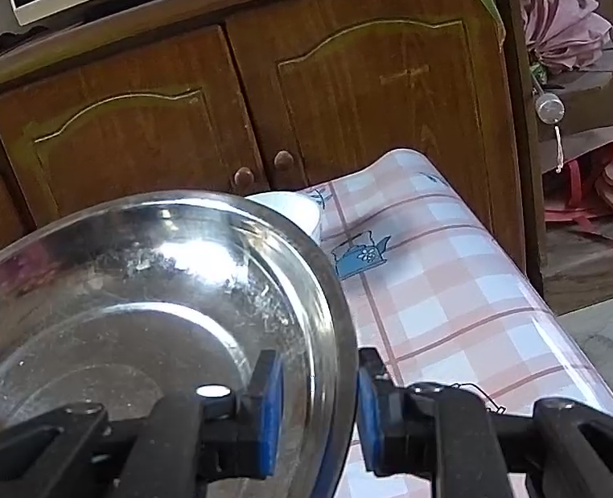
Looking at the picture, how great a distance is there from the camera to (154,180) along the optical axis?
0.85m

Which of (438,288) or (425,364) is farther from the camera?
(438,288)

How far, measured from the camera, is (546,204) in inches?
43.14

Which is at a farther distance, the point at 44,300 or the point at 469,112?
the point at 469,112

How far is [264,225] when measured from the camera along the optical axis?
0.619ft

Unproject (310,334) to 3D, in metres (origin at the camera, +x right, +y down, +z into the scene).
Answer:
(0.001, 0.022, 0.156)

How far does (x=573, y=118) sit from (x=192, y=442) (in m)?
1.31

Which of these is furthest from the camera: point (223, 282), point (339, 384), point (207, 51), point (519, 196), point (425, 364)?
point (519, 196)

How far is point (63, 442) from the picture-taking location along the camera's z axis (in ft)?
0.25

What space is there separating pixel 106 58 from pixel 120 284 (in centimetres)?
64.2

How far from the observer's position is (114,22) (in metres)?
0.74

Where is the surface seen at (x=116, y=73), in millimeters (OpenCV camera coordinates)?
(-263, -240, 776)

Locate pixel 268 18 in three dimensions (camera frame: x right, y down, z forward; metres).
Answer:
(-0.051, -0.304, 0.756)

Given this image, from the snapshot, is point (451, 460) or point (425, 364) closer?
point (451, 460)

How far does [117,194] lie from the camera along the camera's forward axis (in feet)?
2.82

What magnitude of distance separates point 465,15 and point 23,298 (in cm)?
71.9

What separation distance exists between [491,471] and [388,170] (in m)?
0.62

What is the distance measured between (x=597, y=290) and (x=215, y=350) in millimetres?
1019

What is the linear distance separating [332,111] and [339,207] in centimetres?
21.9

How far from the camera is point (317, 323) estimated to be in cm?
15.6

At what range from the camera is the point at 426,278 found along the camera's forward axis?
0.50m

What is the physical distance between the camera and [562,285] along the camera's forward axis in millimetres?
1024

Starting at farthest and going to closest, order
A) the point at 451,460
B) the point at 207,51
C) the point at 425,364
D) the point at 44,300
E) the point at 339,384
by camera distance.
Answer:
the point at 207,51 → the point at 425,364 → the point at 44,300 → the point at 339,384 → the point at 451,460
